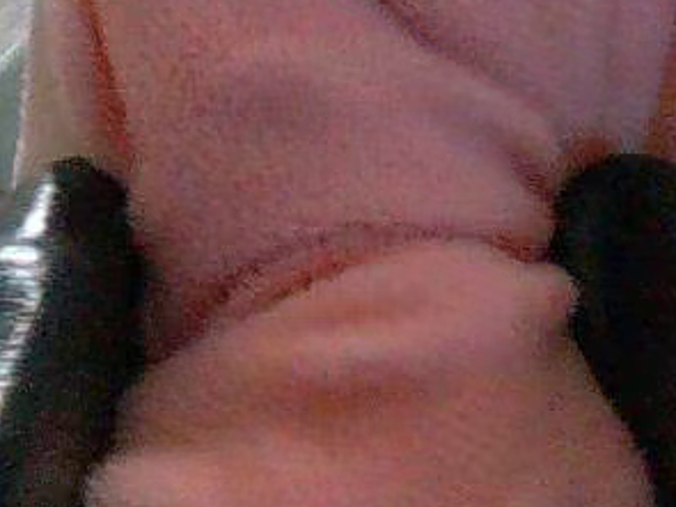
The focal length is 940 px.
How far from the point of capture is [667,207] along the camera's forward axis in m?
0.080

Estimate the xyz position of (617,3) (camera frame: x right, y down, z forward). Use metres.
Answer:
(0.027, -0.024, 0.089)

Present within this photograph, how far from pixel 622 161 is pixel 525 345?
0.077ft

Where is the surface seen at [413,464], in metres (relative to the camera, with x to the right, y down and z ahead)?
(0.005, 0.014, 0.064)

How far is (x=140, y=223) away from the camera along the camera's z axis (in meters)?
0.082

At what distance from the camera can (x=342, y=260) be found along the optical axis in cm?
7.4

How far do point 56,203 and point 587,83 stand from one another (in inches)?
2.03

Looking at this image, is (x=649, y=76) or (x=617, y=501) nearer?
(x=617, y=501)

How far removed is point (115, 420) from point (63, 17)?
41 mm

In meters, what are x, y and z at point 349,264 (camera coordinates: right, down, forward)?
(0.001, 0.001, 0.074)

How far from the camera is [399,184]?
76mm

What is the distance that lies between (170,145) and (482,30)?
0.030 meters

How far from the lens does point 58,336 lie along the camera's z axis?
0.068 meters

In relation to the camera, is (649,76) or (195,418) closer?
(195,418)

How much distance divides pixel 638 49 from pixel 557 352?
3.4 cm

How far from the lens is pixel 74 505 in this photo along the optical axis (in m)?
0.067

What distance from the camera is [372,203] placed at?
0.075 m

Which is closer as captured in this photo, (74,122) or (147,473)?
(147,473)

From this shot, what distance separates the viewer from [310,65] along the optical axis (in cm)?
7.6

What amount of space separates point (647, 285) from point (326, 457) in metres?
0.031

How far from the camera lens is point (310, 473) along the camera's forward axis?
63 millimetres
